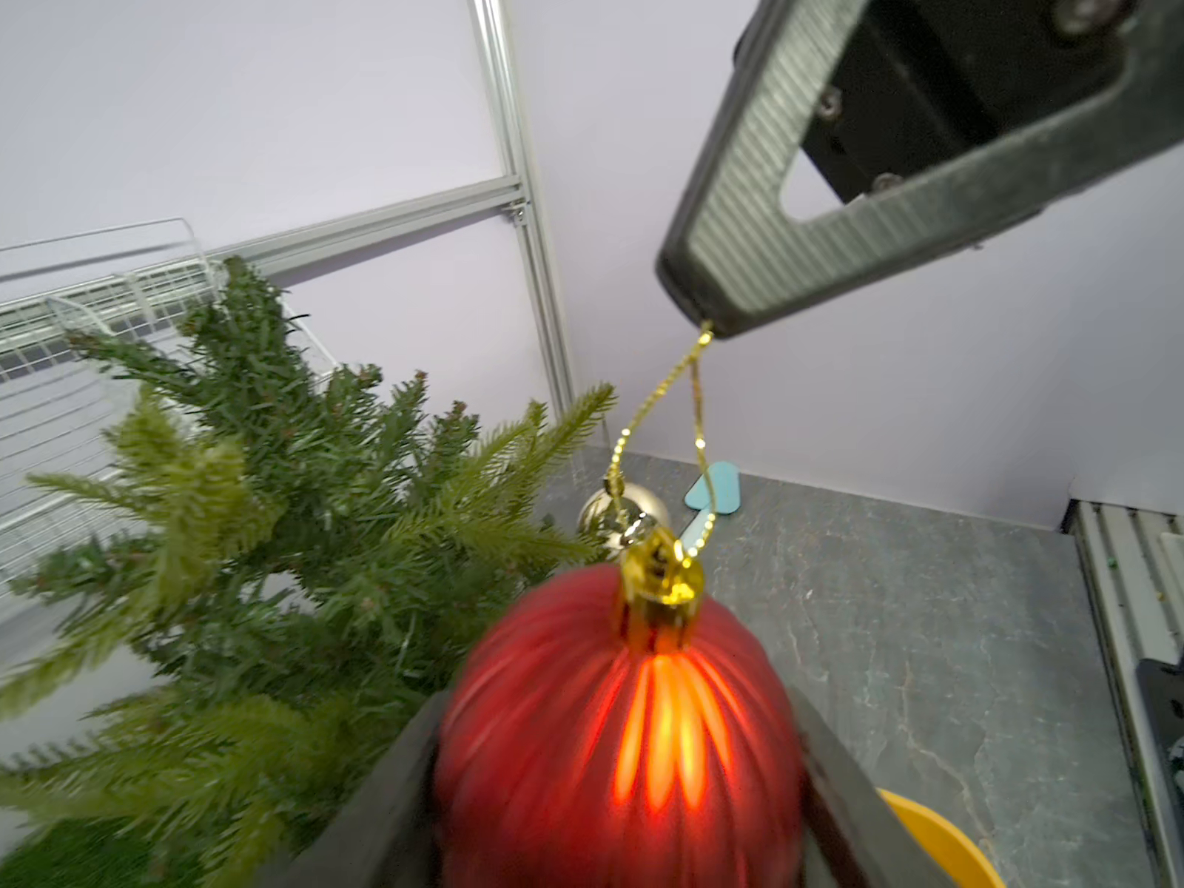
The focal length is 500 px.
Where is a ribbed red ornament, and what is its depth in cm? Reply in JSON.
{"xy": [619, 769], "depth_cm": 6.0}
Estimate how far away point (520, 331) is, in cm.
83.1
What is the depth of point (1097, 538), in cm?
54.6
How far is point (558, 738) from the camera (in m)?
0.062
